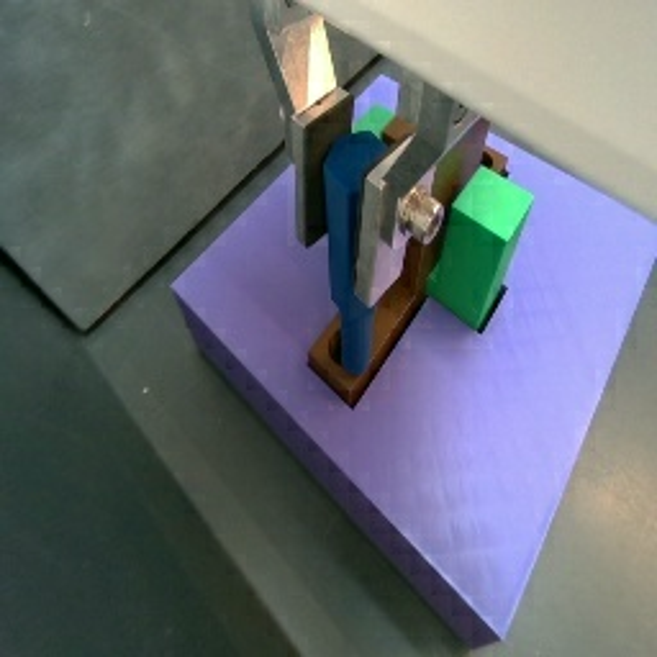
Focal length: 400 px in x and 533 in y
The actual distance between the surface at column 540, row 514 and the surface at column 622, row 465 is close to 10.4 cm.
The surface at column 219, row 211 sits 36.4 cm from the camera.
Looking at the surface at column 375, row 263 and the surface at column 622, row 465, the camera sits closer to the surface at column 375, row 263.
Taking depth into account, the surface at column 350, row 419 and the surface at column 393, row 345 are 5.0 cm apart.
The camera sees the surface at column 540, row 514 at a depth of 18.6 cm.
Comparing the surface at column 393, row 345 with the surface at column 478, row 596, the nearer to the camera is the surface at column 478, row 596.
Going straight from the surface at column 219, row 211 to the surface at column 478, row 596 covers 30.0 cm.
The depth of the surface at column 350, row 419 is 21.2 cm.
